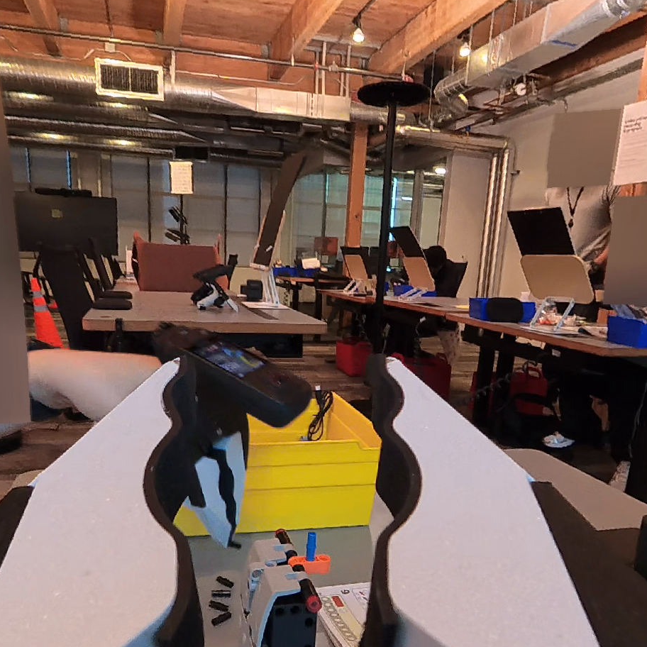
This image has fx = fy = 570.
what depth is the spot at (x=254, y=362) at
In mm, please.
417
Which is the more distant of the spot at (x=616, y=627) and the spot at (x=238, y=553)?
spot at (x=238, y=553)
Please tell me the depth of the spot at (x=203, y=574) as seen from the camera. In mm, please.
477
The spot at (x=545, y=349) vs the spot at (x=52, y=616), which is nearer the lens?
spot at (x=52, y=616)
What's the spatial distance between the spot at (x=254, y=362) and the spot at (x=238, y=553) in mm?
218
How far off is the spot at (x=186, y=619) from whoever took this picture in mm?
67
